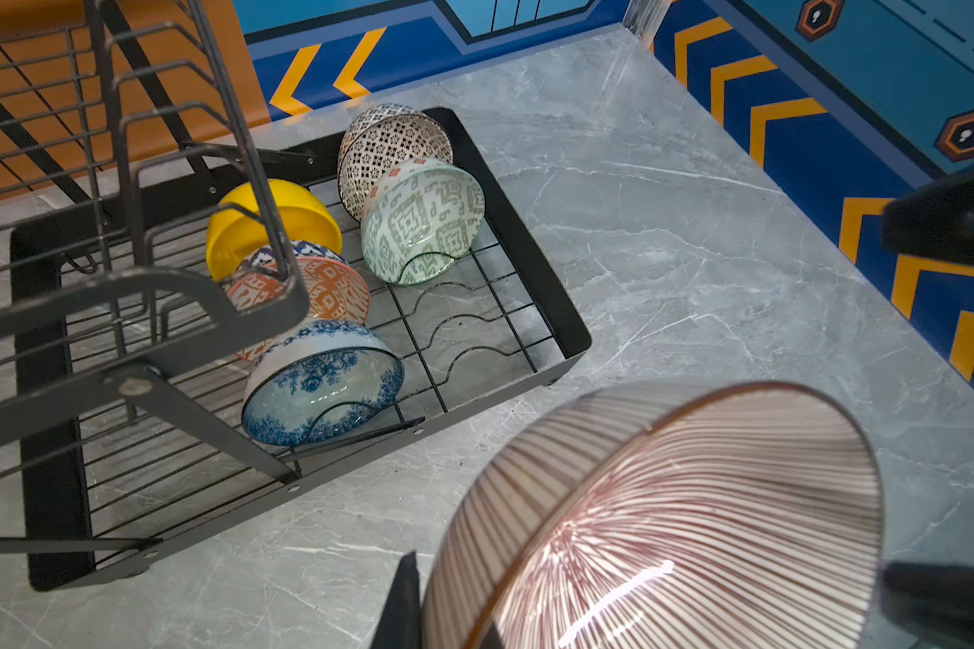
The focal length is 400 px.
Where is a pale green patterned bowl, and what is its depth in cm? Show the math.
Location: (424, 216)
Edge pixels: (371, 206), (472, 242)
Size in the image = √((472 - 371)² + (242 - 206)²) = 107 px
True size ≈ 10.2 cm
Distance = focal length · true size / size in the image = 400 · 10.2 / 107 = 38.1 cm
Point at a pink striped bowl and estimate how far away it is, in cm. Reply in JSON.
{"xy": [663, 538], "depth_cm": 12.4}
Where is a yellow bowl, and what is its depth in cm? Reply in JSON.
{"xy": [237, 236], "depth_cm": 31.5}
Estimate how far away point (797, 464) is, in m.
0.103
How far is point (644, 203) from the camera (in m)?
0.478
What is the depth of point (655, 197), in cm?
48.3
